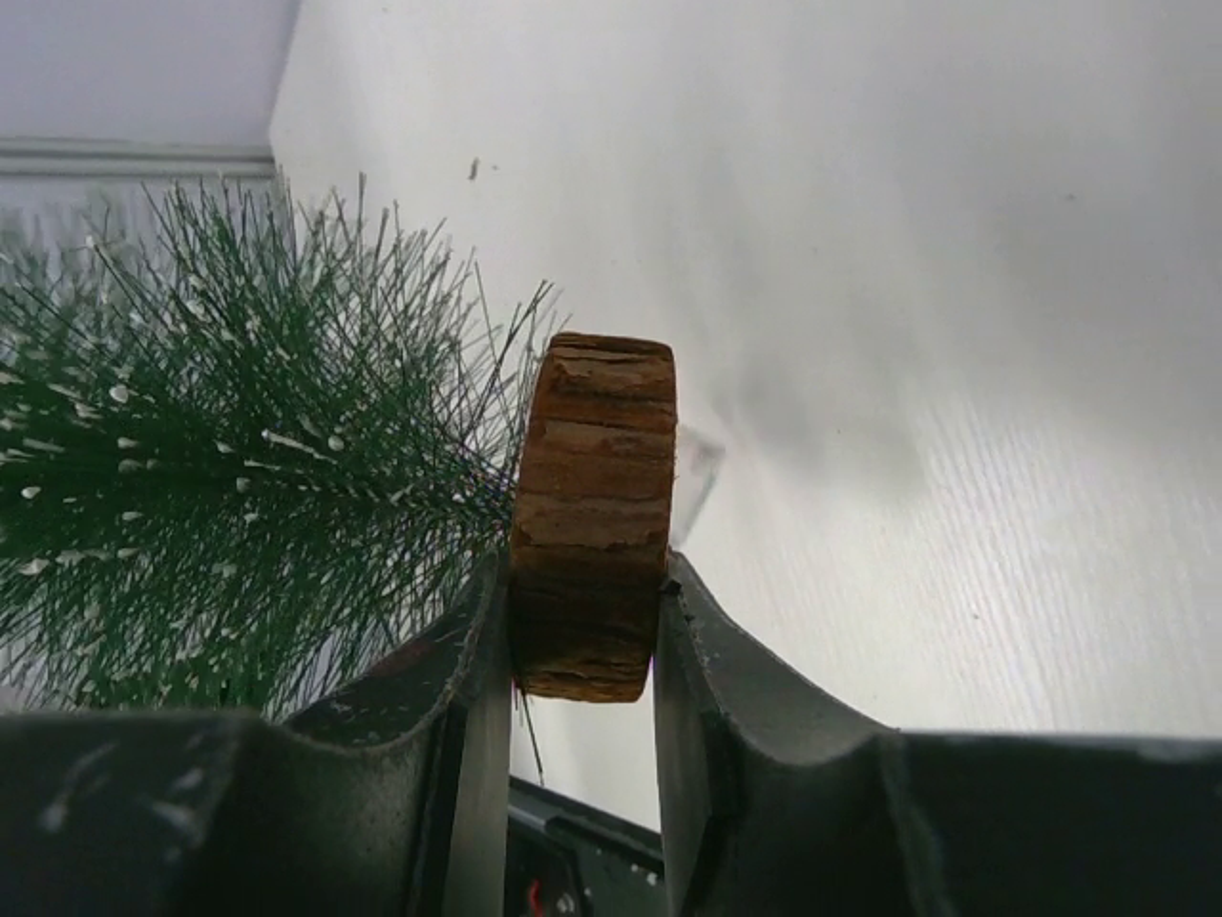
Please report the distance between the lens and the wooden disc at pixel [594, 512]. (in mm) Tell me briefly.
From the lens, the wooden disc at pixel [594, 512] is about 125 millimeters away.
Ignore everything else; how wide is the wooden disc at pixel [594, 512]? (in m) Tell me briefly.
The estimated width of the wooden disc at pixel [594, 512] is 0.026 meters.
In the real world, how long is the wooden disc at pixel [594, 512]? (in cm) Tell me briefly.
The estimate for the length of the wooden disc at pixel [594, 512] is 7.1 centimeters.
